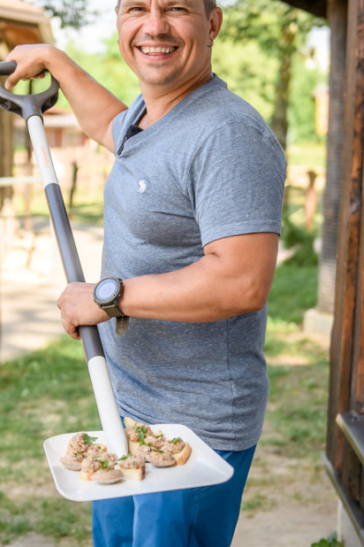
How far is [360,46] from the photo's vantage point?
2.92 meters

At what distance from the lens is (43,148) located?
2.30m

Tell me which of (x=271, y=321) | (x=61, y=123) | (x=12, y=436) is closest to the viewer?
(x=12, y=436)

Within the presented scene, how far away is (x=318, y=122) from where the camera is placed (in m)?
20.4

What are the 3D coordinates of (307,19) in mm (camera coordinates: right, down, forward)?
(2423, -4897, 16392)

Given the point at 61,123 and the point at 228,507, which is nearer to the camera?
the point at 228,507

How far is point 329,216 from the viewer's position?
7.08m

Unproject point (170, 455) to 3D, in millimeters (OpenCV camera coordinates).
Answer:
(-23, 378, 1762)

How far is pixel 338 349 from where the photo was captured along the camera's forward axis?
10.6 ft

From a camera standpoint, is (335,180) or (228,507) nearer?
(228,507)

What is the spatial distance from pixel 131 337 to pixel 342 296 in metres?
1.31

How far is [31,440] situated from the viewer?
496 centimetres

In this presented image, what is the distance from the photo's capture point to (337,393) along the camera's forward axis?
3229mm

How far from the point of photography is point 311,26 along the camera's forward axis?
54.1 feet

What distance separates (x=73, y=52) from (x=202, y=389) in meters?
73.9

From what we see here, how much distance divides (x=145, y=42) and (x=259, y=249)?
0.56m

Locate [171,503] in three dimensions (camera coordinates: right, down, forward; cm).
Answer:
(-2, 50, 185)

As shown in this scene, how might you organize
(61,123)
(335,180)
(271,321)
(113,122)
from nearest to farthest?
(113,122), (335,180), (271,321), (61,123)

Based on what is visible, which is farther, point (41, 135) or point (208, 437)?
point (41, 135)

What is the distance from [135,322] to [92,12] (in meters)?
18.8

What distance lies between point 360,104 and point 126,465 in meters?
1.71

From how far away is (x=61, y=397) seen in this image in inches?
226

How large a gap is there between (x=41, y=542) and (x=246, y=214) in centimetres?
261
